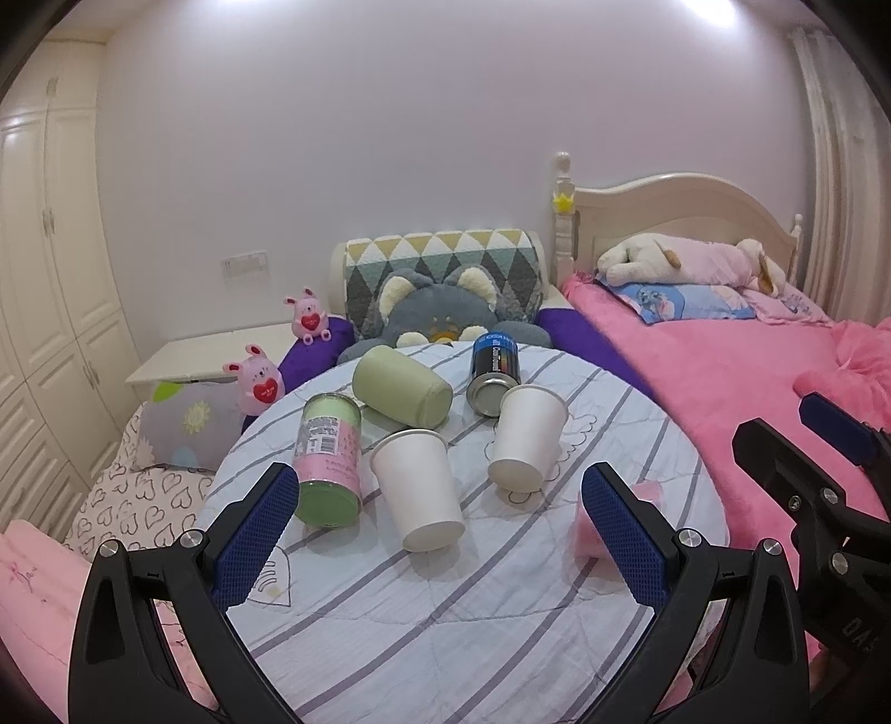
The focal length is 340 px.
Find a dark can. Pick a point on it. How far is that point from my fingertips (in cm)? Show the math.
Where the fingertips would meet: pixel (437, 456), depth ~ 13.1 cm
Dark can: pixel (493, 373), depth ~ 37.5 cm
Forward = object depth - fingertip depth = 37.5 - 13.1 = 24.4 cm
Right of the fingertips ~ 6.2 cm
Down from the fingertips ~ -2.7 cm
Straight-line distance = sqrt(forward**2 + right**2 + down**2) = sqrt(24.4**2 + 6.2**2 + (-2.7)**2) = 25.3 cm
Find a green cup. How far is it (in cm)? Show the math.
Pixel: (401, 392)
Edge pixels: (357, 364), (448, 414)
Size in the image = sqrt((448 - 357)**2 + (414 - 364)**2) = 104 px
Actual size ~ 12.0 cm
Distance from the camera = focal length * actual size / size in the image = 340 * 12.0 / 104 = 39.2 cm
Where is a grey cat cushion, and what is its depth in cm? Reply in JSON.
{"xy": [440, 312], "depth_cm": 98.6}
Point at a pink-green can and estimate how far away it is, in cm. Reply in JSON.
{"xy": [328, 456], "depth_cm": 27.3}
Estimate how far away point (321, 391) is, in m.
0.470
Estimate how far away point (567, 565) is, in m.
0.226
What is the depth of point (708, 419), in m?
0.541
